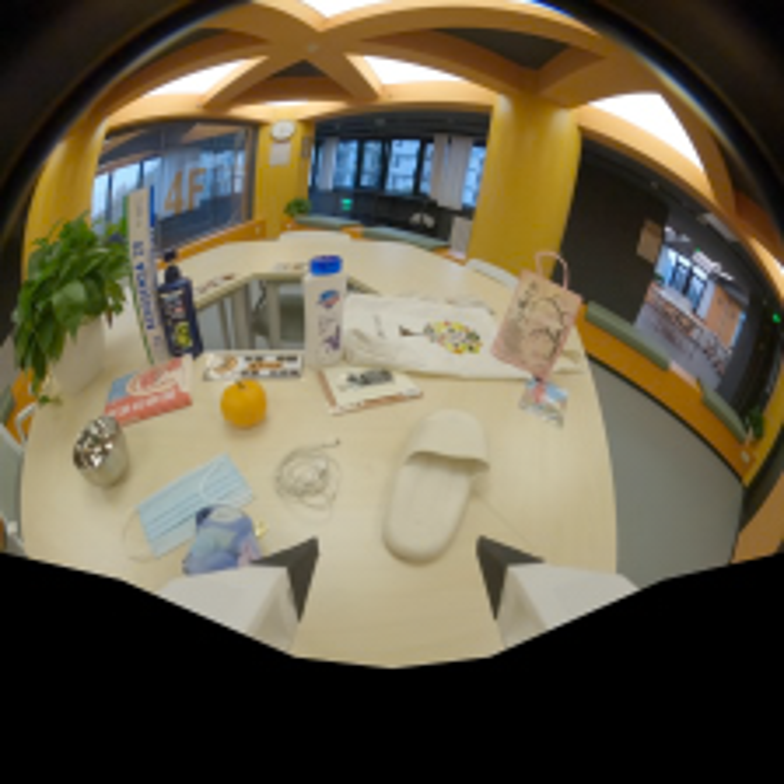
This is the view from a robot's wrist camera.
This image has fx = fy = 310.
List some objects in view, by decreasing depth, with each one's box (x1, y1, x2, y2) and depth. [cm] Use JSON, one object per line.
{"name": "green potted plant", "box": [284, 196, 312, 228], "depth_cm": 389.8}
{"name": "white tote bag", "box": [343, 294, 528, 378], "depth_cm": 68.0}
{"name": "pink paper bag", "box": [490, 252, 581, 378], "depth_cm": 59.8}
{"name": "dark blue bottle", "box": [158, 248, 203, 357], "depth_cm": 49.5}
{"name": "white bottle", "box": [301, 256, 346, 368], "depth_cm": 46.2}
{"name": "red booklet", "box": [105, 354, 192, 424], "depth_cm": 43.2}
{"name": "orange fruit", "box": [220, 382, 266, 427], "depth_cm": 39.3}
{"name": "beige slipper", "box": [382, 410, 490, 560], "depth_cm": 38.1}
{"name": "white coiled cable", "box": [276, 441, 340, 511], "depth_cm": 37.5}
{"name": "blue face mask", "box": [136, 455, 252, 556], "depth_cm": 28.5}
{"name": "blue pouch", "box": [182, 504, 262, 574], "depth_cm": 23.3}

